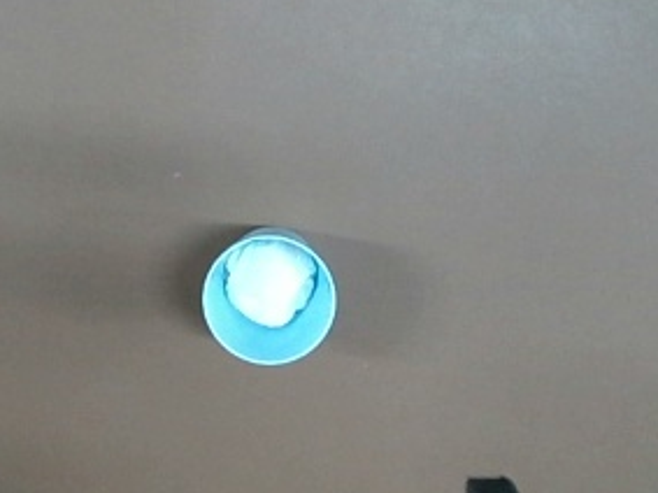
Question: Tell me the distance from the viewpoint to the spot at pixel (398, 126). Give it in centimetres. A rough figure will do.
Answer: 58 centimetres.

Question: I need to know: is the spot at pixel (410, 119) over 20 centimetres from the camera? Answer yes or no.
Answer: Yes.

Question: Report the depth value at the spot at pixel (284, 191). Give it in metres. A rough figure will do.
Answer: 0.59 metres.

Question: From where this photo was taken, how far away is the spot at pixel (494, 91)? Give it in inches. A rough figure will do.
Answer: 23 inches.

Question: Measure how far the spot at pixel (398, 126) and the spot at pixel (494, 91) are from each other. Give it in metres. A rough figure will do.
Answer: 0.06 metres.

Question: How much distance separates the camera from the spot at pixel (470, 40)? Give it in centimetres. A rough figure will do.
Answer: 57 centimetres.

